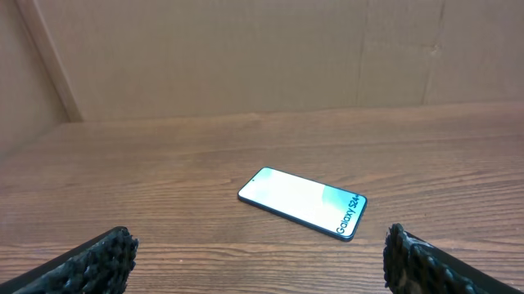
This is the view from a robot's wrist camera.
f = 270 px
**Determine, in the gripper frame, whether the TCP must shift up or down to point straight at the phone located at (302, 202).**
Down.

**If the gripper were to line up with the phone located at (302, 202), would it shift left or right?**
Right.

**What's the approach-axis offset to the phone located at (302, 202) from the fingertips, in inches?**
8.0in.

